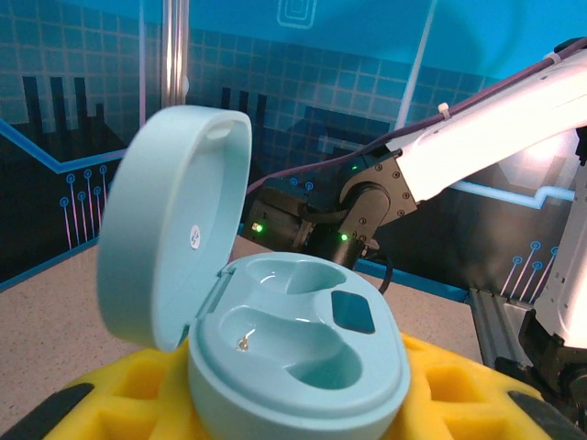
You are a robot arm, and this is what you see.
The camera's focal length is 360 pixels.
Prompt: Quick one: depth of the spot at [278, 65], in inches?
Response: Roughly 28.5in.

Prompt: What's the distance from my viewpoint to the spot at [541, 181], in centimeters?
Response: Close to 64.0cm.

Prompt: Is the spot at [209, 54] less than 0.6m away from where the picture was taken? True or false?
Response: false

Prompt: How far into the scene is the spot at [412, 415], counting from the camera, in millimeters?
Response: Somewhere near 61mm.

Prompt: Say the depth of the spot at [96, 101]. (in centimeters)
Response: I'd say 63.9cm.

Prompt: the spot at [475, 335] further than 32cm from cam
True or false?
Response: true

